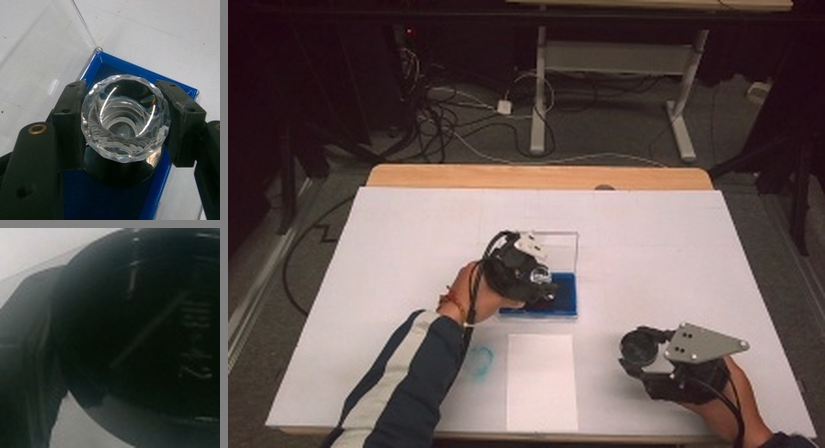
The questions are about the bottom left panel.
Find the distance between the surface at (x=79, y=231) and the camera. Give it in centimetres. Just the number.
19.9

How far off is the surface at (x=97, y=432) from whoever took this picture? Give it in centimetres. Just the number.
15.5

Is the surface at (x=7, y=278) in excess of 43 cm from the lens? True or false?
false

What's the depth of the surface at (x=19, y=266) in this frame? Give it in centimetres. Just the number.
18.8

